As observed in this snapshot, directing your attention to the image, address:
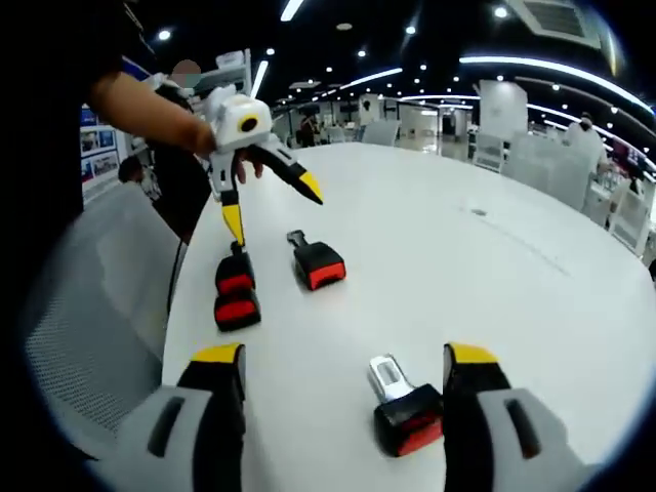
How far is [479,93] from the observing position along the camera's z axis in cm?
311.9

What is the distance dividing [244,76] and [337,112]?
479.7cm

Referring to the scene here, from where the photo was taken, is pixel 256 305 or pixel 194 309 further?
pixel 194 309

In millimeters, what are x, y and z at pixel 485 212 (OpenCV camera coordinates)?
(352, -89, 413)

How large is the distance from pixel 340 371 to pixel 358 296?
9.4cm

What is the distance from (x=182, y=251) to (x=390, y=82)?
6.700 metres

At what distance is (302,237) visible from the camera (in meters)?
0.355

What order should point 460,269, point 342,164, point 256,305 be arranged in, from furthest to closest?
point 342,164, point 460,269, point 256,305

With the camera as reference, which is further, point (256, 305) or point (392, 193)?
point (392, 193)

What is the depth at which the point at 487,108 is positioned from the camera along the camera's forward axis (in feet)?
10.202

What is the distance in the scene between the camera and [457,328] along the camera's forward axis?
0.187 metres

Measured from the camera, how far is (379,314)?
0.218 metres

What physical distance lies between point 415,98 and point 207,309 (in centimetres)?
725.1

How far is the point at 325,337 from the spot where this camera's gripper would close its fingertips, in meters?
0.078

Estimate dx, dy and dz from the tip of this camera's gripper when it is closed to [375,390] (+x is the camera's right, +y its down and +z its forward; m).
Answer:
(0.029, 0.053, 0.023)

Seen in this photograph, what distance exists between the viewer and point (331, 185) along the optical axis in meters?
0.622

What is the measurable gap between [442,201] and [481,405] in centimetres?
48.8

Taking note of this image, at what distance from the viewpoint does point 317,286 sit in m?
0.254

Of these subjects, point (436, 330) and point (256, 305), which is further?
point (256, 305)

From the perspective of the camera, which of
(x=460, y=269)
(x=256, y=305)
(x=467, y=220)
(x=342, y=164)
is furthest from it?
(x=342, y=164)

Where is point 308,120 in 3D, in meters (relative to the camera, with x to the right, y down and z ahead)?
(-0.739, -3.539, 5.090)

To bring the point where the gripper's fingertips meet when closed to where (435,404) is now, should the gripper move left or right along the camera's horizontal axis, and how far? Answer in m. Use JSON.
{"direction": "right", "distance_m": 0.063}

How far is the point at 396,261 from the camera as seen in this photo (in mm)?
292

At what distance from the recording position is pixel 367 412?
0.132 meters

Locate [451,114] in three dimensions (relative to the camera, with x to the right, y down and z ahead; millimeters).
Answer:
(3196, -3746, 4434)

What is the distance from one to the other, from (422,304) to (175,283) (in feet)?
1.202

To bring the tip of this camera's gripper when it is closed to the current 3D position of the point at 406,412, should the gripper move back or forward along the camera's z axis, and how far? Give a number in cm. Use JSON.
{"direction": "back", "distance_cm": 1.9}
